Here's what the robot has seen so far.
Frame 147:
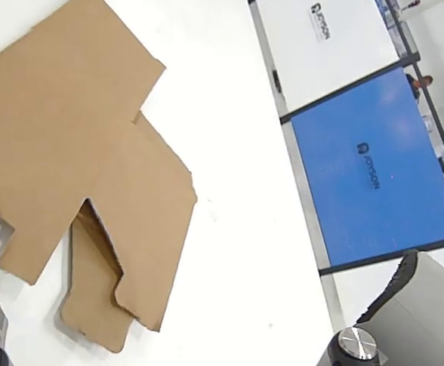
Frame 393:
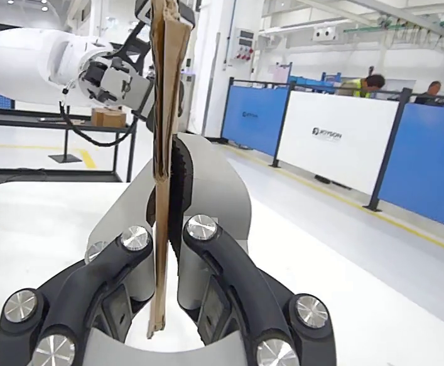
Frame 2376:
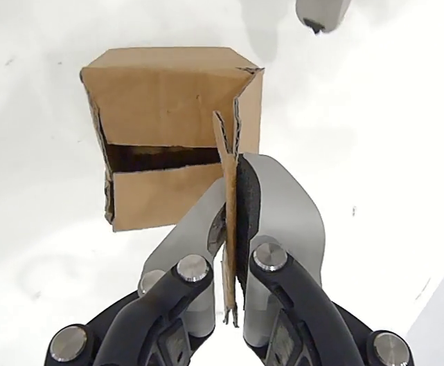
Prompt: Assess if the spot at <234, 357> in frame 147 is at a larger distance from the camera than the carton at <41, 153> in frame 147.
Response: Yes

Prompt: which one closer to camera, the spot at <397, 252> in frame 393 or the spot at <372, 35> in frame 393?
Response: The spot at <397, 252> in frame 393, it seems.

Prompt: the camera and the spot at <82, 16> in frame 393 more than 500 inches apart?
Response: No

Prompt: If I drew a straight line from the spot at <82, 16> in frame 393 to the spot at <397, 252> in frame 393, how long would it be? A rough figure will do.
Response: My estimate is 251 inches.

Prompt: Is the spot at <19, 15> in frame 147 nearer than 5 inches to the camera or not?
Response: No

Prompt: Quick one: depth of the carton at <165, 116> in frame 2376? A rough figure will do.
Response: It's about 6 inches away.

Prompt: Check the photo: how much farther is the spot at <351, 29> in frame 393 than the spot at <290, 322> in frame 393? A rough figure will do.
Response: That's about 231 inches.

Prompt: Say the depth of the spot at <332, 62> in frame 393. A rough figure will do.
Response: Around 248 inches.

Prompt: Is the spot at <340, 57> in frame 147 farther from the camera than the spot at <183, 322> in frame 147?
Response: Yes

